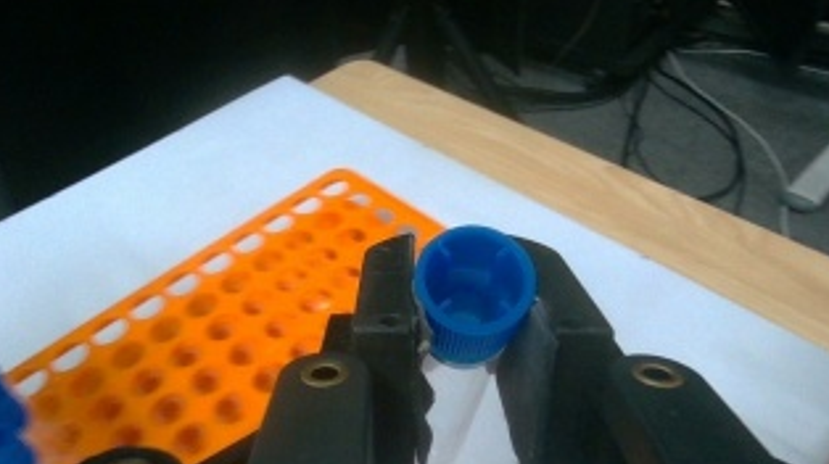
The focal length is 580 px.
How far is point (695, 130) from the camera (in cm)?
150.1
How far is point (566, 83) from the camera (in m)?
1.661
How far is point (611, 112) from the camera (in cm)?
159.5
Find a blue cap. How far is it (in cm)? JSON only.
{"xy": [476, 275], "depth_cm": 8.5}
